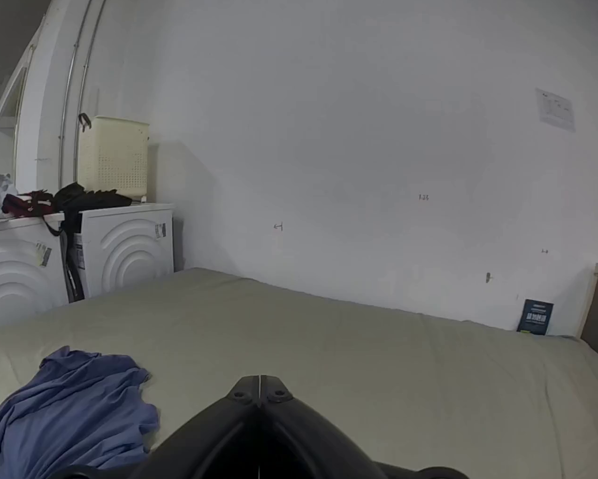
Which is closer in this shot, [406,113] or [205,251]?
[406,113]

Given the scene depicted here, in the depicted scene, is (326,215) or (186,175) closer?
(326,215)

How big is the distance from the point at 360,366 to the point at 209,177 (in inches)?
48.04

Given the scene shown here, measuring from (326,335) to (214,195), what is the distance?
3.252ft

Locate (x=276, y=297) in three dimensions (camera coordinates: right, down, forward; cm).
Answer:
(-8.9, 23.2, 103.9)

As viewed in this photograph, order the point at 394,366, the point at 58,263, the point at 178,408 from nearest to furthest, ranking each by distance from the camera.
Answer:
the point at 178,408 < the point at 394,366 < the point at 58,263

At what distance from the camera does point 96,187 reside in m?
1.102

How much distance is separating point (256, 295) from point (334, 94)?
3.140 ft

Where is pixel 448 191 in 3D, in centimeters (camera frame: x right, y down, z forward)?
(62.2, -20.6, 100.0)

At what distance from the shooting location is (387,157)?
1078mm

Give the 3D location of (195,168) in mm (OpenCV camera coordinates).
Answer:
(-586, -423, 1433)

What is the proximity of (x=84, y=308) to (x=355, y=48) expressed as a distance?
1.563 meters

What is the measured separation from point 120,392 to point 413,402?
2.022ft

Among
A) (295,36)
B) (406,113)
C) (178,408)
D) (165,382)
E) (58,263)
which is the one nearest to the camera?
(178,408)

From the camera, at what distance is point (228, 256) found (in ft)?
4.619

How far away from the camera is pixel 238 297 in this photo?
39.17 inches

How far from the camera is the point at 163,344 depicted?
0.599 metres

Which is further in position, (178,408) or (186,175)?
(186,175)

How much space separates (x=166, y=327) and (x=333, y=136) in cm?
101.3

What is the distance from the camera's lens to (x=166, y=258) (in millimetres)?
1343

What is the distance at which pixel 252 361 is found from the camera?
0.590 metres

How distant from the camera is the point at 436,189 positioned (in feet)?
3.337

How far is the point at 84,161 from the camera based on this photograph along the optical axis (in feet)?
3.612
